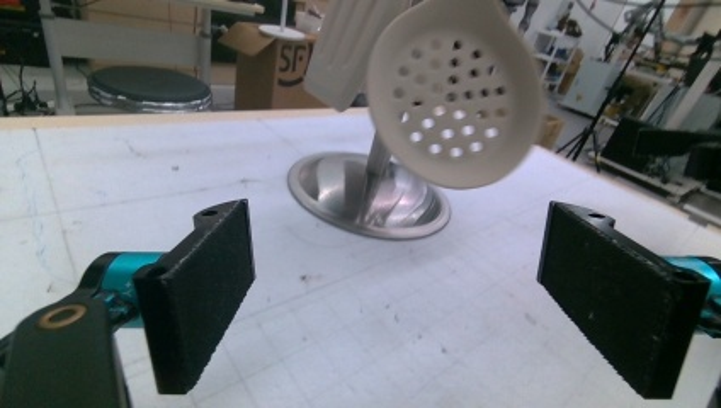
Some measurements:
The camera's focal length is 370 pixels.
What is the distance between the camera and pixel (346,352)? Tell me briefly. Depth: 18.5 cm.
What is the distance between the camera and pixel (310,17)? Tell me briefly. Depth: 186.3 cm.
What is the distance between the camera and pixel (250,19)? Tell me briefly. Depth: 177.0 cm.
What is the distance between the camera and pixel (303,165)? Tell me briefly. Depth: 34.4 cm.
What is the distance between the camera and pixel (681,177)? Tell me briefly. Depth: 265.2 cm.
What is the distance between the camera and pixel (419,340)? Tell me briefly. Depth: 20.2 cm.
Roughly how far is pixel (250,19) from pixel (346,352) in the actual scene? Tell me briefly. approx 192.7 cm
